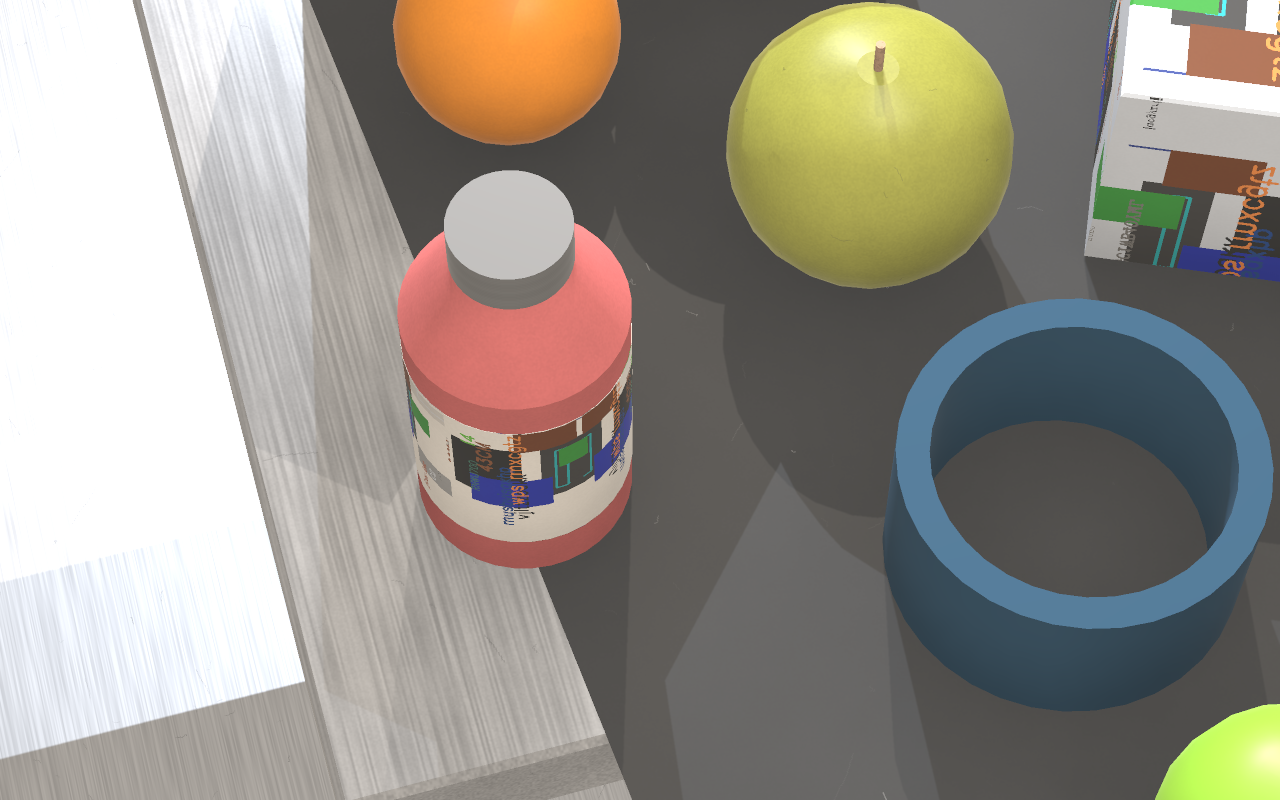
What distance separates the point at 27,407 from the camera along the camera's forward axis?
5.566ft

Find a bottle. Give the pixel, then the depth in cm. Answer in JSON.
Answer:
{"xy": [518, 375], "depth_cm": 72.9}

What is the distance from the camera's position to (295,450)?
823mm

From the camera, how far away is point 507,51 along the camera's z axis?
0.83 m

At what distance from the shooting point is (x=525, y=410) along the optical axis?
734 millimetres

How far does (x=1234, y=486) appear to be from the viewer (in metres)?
0.77

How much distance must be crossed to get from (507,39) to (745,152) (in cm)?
7.1

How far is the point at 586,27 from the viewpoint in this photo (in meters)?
0.83

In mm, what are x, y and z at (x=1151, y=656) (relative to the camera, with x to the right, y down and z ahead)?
(125, 63, 764)

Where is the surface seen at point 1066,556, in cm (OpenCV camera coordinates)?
(11.1, 4.1, 80.7)

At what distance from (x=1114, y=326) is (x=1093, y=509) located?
55 mm

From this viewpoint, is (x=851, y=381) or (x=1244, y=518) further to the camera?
(x=851, y=381)

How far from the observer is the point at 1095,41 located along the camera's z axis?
2.917 feet

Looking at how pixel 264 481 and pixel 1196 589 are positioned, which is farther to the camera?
pixel 264 481

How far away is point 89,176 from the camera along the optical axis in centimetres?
177.2

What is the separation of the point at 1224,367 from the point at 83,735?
0.94 meters

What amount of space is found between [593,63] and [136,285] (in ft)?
3.07
